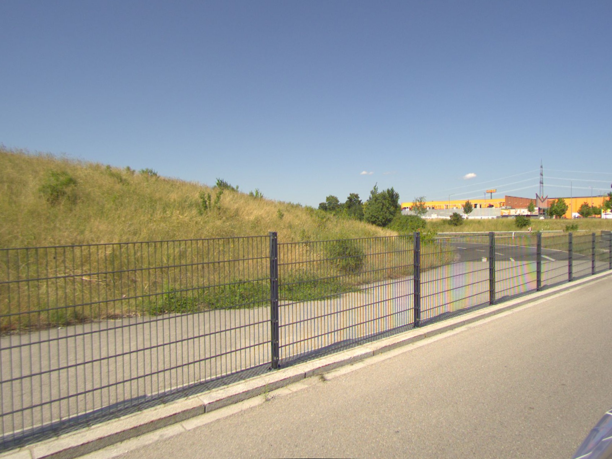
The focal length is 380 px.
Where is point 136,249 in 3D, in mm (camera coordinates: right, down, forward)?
(-5428, 608, 12279)

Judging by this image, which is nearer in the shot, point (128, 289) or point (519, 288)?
point (128, 289)

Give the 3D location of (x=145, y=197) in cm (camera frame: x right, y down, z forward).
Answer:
(-758, -148, 1816)

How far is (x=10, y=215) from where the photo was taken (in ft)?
40.0

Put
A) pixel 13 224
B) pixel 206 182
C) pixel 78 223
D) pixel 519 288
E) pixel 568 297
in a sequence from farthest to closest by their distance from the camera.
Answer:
pixel 206 182 > pixel 78 223 > pixel 13 224 > pixel 519 288 > pixel 568 297

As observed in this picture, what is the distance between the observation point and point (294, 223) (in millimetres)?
21013

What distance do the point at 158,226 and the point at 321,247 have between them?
6.45 meters

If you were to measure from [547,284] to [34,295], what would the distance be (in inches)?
447

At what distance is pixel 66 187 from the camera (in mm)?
15284

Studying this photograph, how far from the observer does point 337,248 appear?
618 inches

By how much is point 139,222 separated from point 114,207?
3.03 m

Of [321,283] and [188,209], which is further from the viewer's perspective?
[188,209]

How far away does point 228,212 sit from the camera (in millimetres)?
18510

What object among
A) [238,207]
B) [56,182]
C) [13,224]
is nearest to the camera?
[13,224]

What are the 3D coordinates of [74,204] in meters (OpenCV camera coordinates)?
(-9.10, -0.95, 15.08)

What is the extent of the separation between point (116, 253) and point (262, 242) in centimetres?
608

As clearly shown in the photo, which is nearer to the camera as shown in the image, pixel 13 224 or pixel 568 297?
pixel 568 297

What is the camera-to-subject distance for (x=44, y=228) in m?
11.5

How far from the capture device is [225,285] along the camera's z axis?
8902 mm

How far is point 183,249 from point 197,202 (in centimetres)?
775

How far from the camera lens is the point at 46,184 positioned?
14.7 metres

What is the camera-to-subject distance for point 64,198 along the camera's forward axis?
1450 centimetres

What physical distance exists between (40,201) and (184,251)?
5982 mm
